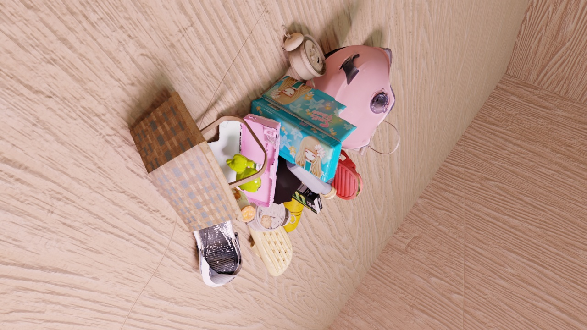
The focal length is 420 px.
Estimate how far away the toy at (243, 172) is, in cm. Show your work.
Endpoints: (236, 154), (255, 191)
True size ≈ 8.9 cm
Size in pixels = √((255 - 236)² + (191 - 154)²) = 42 px
Depth = focal length · true size / size in pixels = 420 · 8.9 / 42 = 89.0 cm
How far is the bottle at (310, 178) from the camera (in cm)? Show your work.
Endpoints: (286, 165), (336, 195)
True size ≈ 13.4 cm
Size in pixels = √((336 - 286)² + (195 - 165)²) = 58 px
Depth = focal length · true size / size in pixels = 420 · 13.4 / 58 = 97.0 cm
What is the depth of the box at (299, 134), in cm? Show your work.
Endpoints: (252, 101), (341, 152)
True size ≈ 21.5 cm
Size in pixels = √((341 - 252)² + (152 - 101)²) = 103 px
Depth = focal length · true size / size in pixels = 420 · 21.5 / 103 = 87.7 cm
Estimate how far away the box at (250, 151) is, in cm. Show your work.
Endpoints: (251, 113), (251, 202)
True size ≈ 19.5 cm
Size in pixels = 202 - 113 = 89 px
Depth = focal length · true size / size in pixels = 420 · 19.5 / 89 = 92.0 cm
